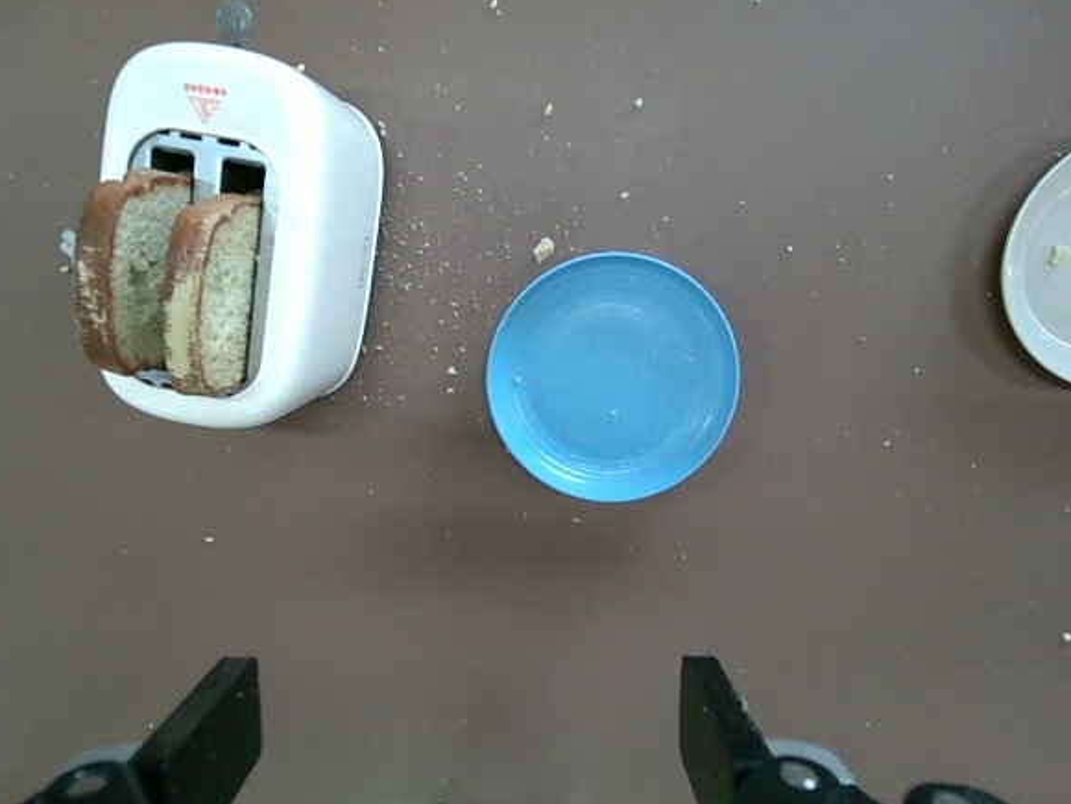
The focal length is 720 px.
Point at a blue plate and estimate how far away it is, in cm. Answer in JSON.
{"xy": [613, 376], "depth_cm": 57.8}
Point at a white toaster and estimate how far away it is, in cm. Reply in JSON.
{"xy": [324, 182], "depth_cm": 41.9}
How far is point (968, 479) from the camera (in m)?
0.590
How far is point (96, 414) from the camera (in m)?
0.602
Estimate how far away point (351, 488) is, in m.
0.608
